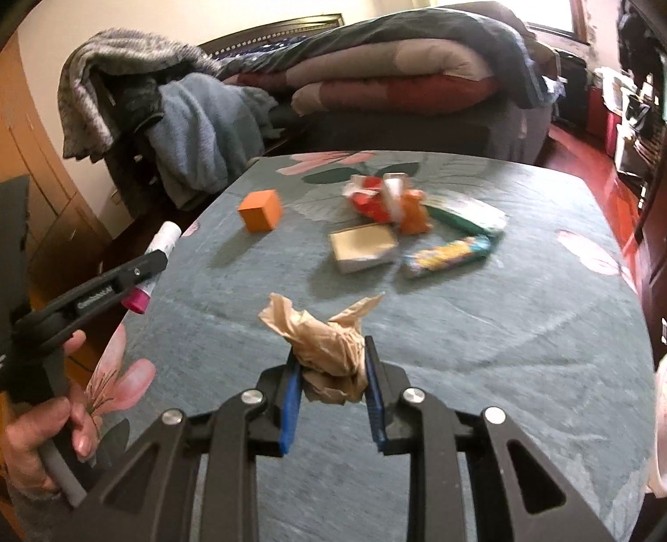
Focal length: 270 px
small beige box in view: True
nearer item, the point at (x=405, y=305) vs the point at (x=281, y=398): The point at (x=281, y=398)
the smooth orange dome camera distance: Smooth orange dome not found
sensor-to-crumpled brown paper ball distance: 10 centimetres
